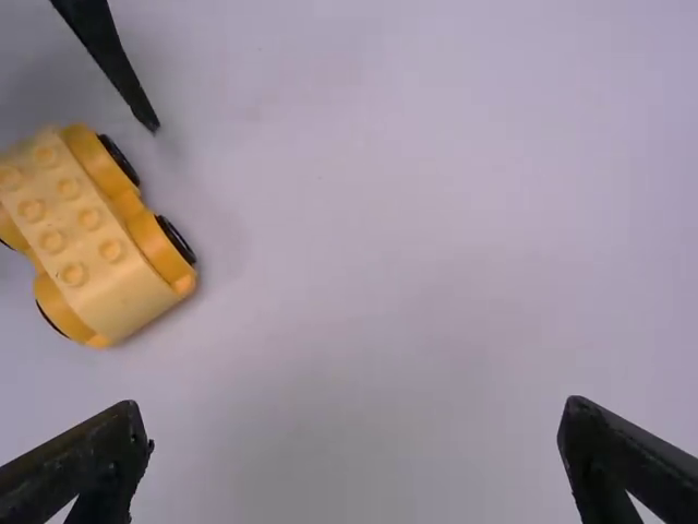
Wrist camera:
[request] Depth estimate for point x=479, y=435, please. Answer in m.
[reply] 0.208 m
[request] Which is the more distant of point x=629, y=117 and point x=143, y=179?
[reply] point x=629, y=117
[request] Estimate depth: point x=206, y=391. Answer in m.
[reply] 0.198 m
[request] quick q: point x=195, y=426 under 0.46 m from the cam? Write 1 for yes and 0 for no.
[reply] 1
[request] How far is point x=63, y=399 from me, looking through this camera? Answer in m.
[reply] 0.191 m
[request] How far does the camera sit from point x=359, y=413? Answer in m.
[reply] 0.204 m
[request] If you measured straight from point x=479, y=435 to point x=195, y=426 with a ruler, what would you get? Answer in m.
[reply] 0.135 m
